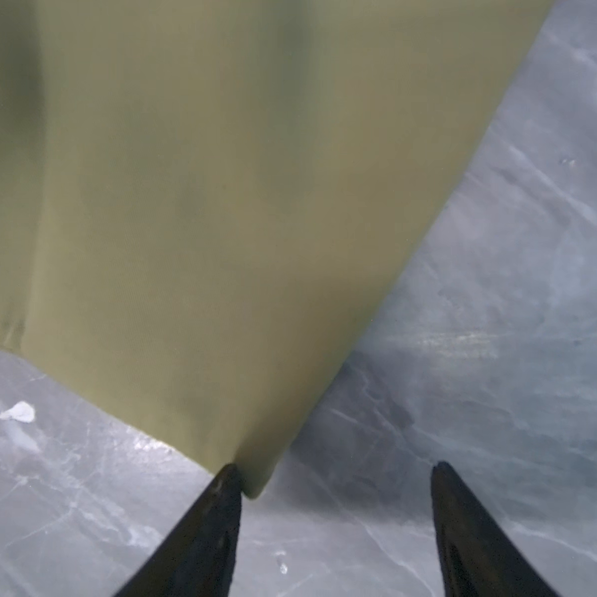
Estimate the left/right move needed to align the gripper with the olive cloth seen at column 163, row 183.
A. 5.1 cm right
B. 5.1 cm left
B
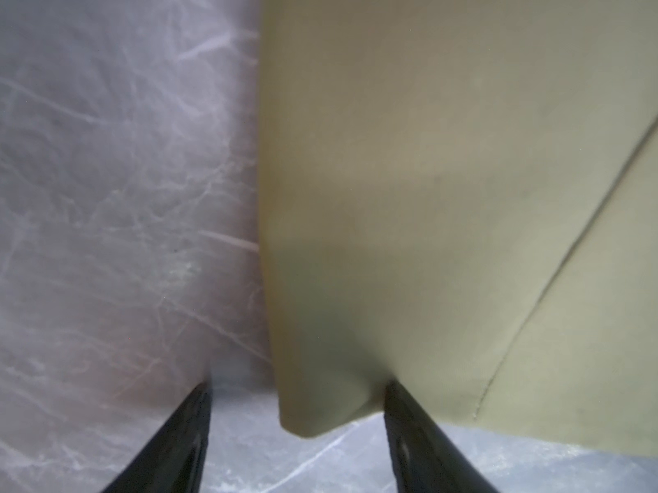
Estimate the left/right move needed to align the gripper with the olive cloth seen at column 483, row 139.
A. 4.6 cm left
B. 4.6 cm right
B
